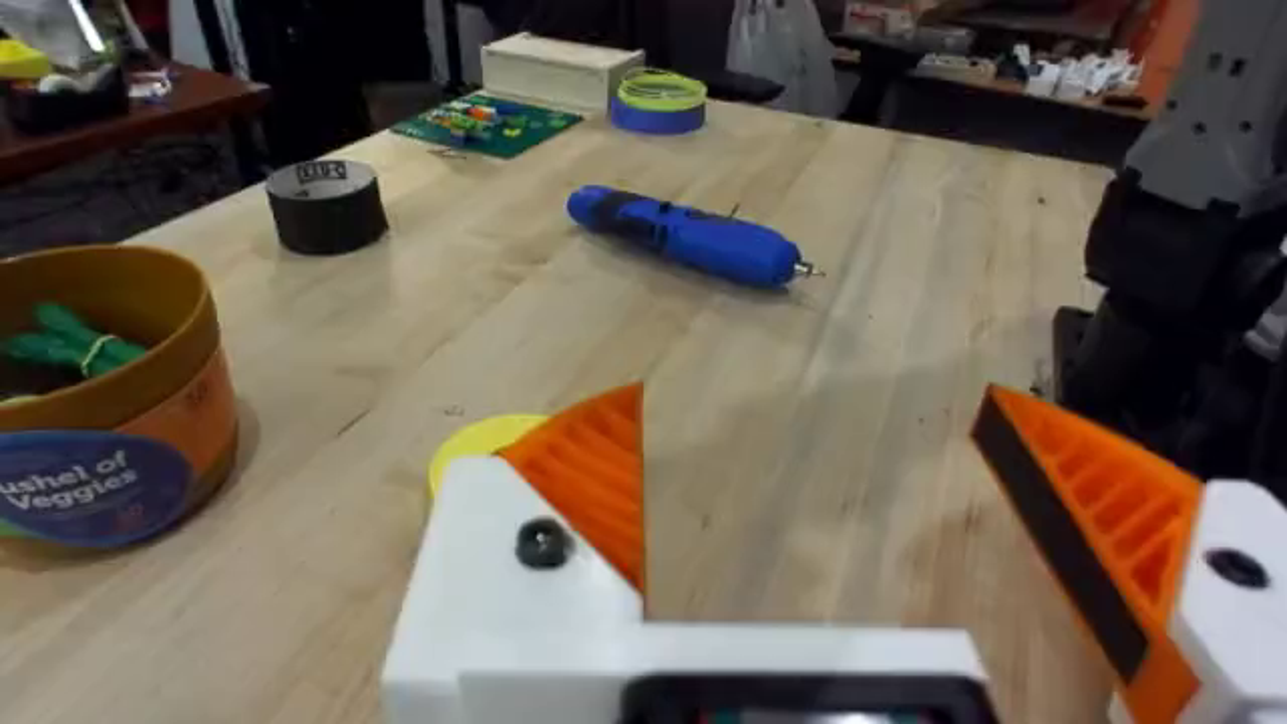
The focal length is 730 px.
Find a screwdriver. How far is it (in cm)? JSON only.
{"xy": [730, 248], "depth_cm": 55.5}
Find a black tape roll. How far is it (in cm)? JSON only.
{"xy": [324, 192], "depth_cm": 58.0}
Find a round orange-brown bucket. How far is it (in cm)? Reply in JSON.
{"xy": [117, 443], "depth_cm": 30.8}
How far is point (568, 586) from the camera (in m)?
0.124
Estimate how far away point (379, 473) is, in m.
0.395
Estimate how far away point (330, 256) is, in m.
0.587
